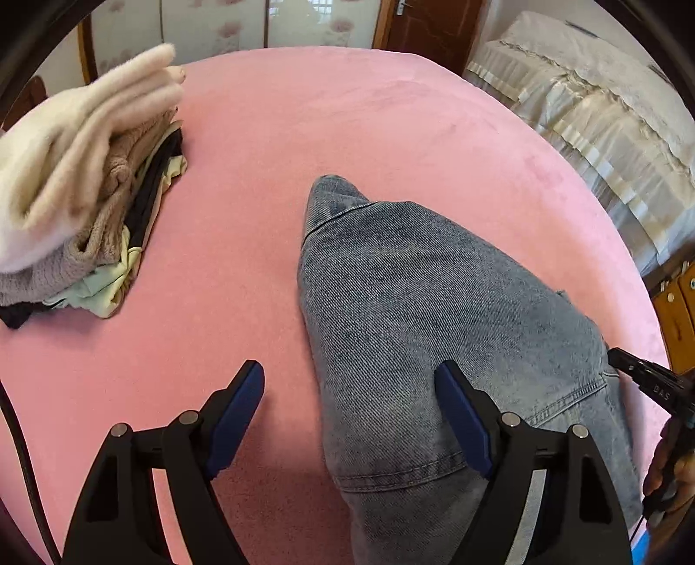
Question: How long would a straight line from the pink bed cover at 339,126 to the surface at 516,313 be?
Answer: About 34.2 cm.

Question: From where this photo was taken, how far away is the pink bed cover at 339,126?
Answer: About 33.2 cm.

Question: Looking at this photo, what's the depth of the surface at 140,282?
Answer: About 18.3 cm.

